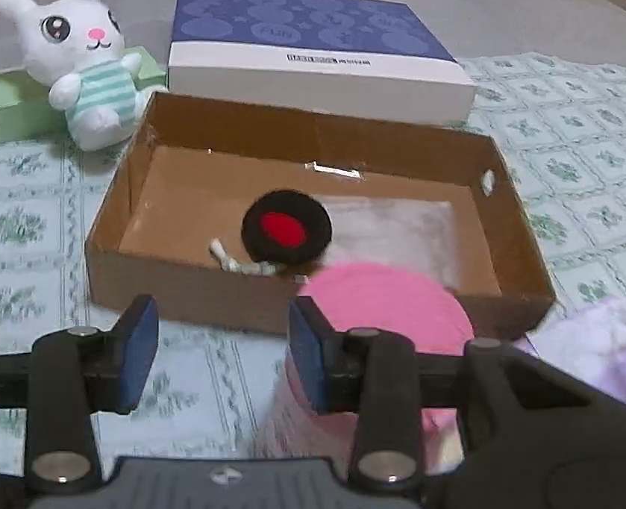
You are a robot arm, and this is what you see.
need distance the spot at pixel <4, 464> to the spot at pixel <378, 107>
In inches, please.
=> approximately 20.3 in
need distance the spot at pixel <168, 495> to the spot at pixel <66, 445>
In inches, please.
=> approximately 0.7 in
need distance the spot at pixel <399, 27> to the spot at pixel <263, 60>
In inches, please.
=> approximately 9.5 in
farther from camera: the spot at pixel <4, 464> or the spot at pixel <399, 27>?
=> the spot at pixel <399, 27>
